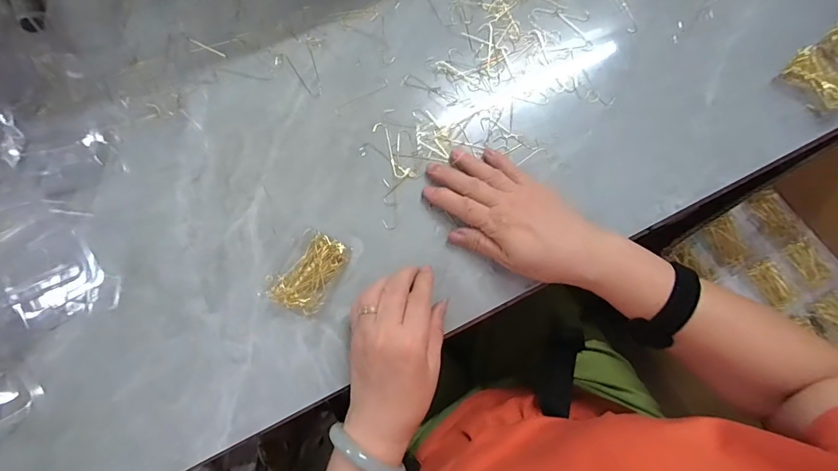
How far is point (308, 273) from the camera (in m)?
0.370
